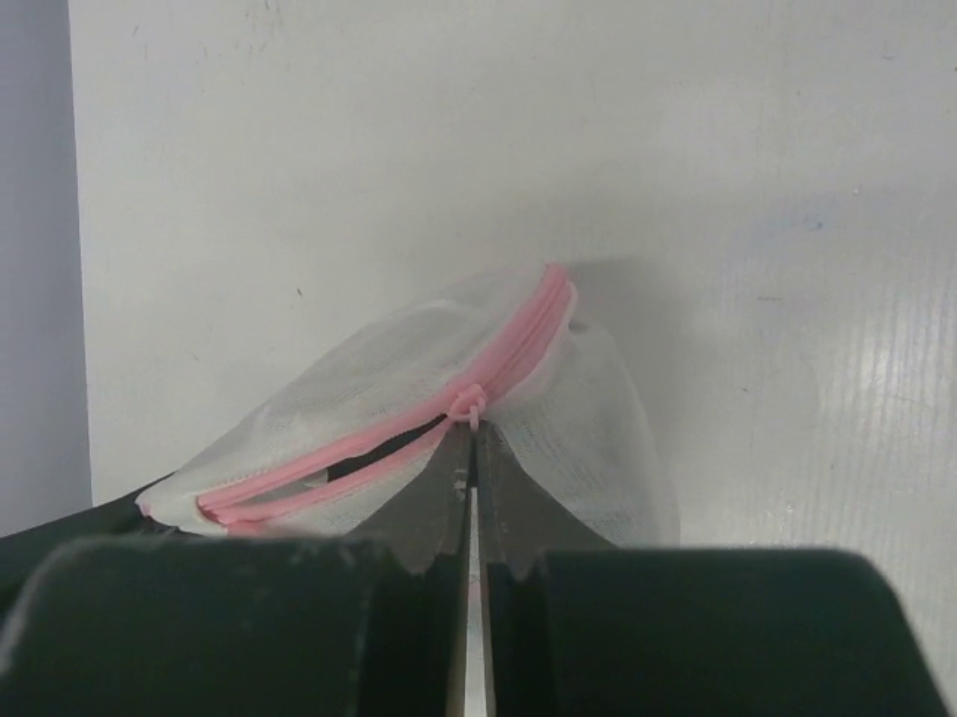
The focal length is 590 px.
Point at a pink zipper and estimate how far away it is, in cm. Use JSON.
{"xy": [527, 336], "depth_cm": 15.5}
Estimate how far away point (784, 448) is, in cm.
26.8
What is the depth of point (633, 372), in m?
0.299
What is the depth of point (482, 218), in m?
0.335
